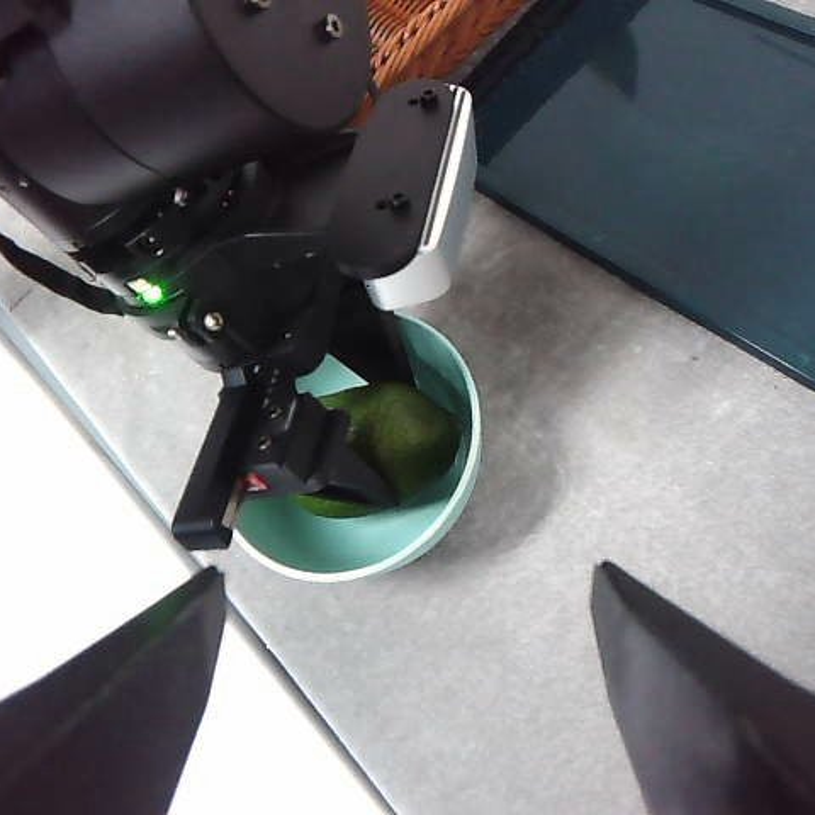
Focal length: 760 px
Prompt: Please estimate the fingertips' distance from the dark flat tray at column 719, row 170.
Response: Around 31.6 cm.

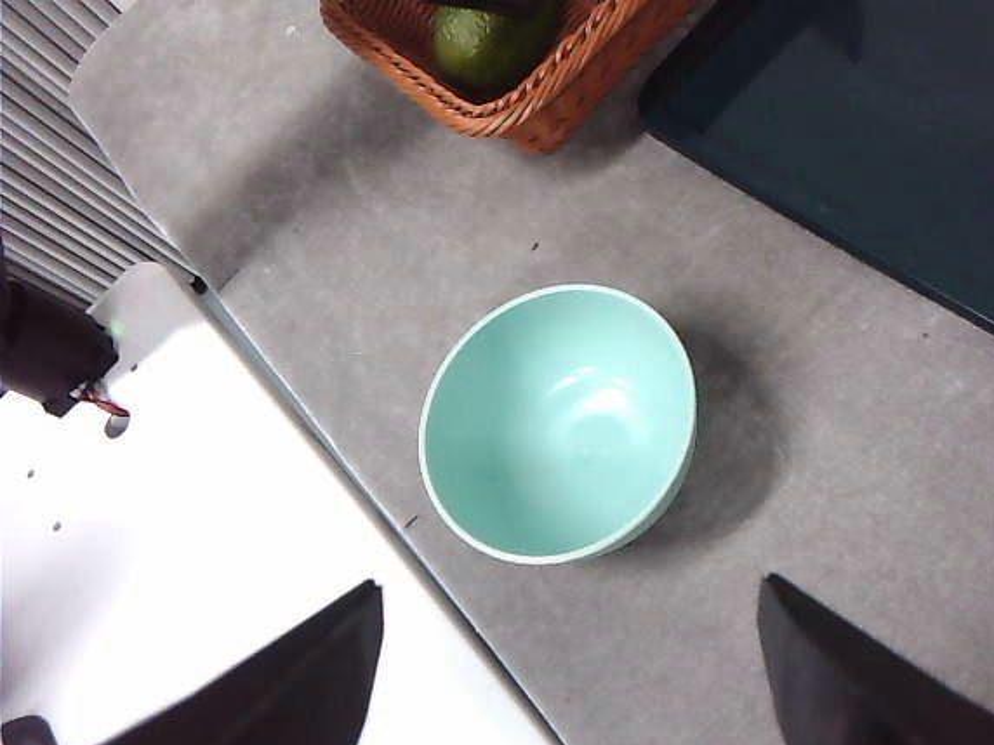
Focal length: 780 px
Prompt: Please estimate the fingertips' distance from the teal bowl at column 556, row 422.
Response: Around 24.5 cm.

